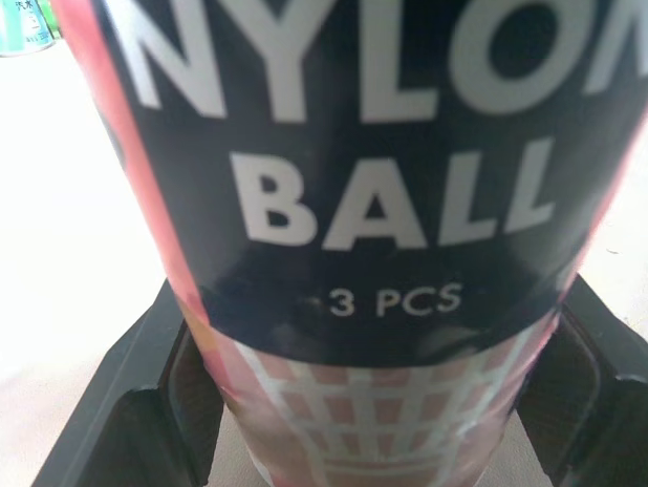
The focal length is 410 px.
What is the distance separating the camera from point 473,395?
0.057 m

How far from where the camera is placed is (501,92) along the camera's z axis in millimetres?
38

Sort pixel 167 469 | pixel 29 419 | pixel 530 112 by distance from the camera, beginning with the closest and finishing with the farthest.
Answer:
pixel 530 112, pixel 167 469, pixel 29 419

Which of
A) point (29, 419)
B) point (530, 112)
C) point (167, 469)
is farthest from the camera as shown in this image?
point (29, 419)

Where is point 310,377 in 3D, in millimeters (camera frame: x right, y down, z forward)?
(-2, 17, 53)

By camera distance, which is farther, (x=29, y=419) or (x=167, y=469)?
(x=29, y=419)

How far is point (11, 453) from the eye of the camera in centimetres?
8.7

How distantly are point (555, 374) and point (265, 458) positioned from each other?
0.161 ft

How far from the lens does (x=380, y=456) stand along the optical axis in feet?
0.197

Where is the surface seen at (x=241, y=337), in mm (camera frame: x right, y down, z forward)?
(-11, 12, 53)

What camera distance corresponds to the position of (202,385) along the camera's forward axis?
0.217ft

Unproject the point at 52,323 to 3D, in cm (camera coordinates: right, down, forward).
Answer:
(-7.8, 2.3, 11.7)

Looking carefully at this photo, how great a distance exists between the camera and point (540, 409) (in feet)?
0.217

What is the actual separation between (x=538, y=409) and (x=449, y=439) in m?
0.018

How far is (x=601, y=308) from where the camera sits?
0.063m

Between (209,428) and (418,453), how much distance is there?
0.111 ft

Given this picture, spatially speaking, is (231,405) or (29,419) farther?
(29,419)

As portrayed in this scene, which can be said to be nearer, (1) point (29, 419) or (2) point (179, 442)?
(2) point (179, 442)

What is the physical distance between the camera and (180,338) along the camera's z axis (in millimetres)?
61

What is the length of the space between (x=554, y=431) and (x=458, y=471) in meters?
0.016

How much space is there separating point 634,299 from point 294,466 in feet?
0.316

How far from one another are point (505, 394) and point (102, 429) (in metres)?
0.056

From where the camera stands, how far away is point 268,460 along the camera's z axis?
0.228 ft
